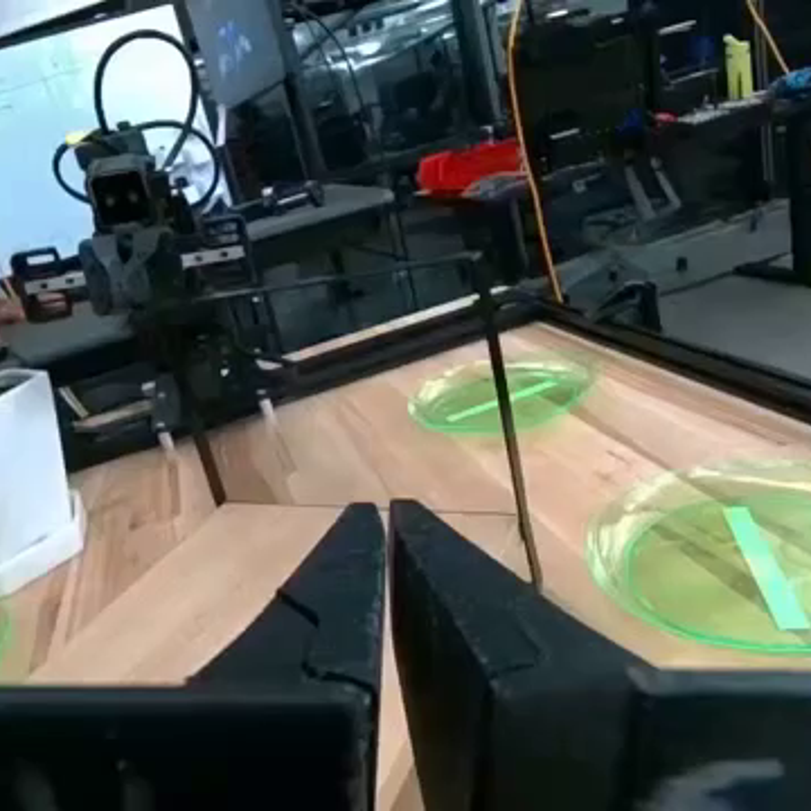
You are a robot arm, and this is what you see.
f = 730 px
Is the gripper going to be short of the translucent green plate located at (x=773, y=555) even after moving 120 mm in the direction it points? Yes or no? Yes.
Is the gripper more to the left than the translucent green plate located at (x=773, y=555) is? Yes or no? Yes.
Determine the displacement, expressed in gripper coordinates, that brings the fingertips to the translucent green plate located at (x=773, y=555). 215 mm to the right; 138 mm down; 215 mm forward.
